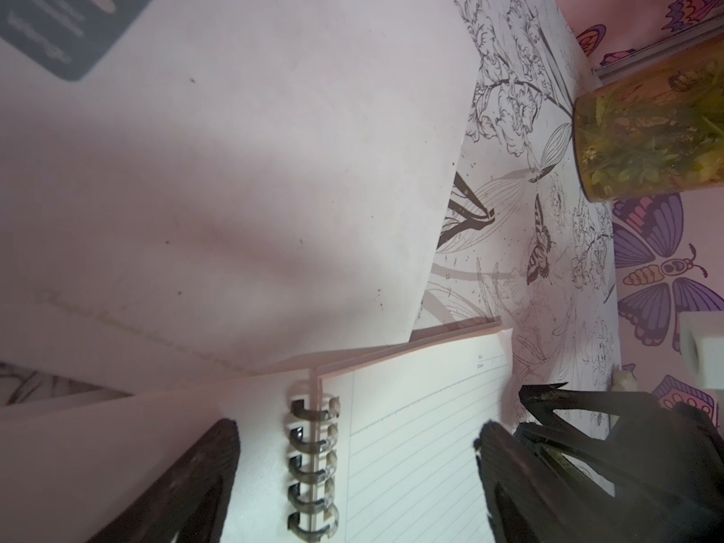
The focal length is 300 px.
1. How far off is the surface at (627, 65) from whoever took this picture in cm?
52.9 cm.
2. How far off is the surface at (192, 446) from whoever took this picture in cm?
8.1 cm.
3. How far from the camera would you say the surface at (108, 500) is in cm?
7.6 cm.
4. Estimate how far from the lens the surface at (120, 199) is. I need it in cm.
7.9 cm.
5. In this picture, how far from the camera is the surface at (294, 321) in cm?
11.1 cm.
